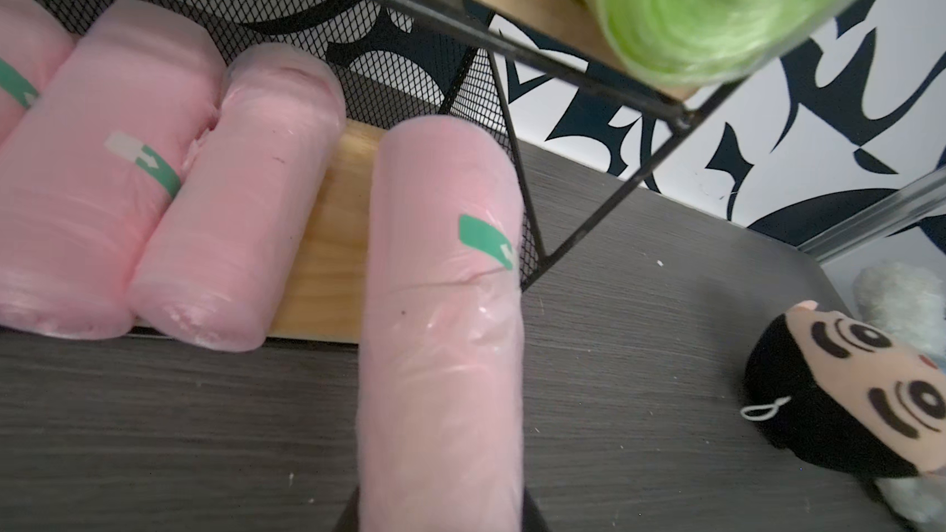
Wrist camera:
### Report the longest visible dimension of the pink roll seen at (217, 260).
about 14.0 cm

### Please report the distance between the lens and the green label seen at (481, 235).
about 8.8 cm

